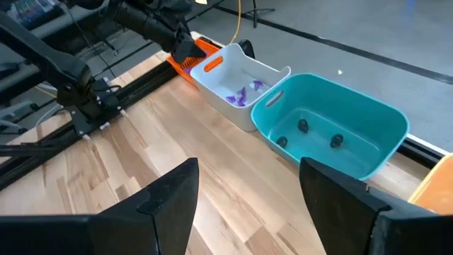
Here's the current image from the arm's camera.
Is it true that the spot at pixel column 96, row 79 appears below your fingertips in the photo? no
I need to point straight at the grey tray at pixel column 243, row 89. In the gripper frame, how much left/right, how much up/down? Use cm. right by 1.9, then down by 5.2
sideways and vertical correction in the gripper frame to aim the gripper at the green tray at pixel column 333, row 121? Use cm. right by 17.9, then down by 8.4
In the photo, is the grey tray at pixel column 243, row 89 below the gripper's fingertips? no
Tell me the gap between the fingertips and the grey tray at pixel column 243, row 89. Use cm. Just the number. 45.0
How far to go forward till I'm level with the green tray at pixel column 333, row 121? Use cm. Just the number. 30.6
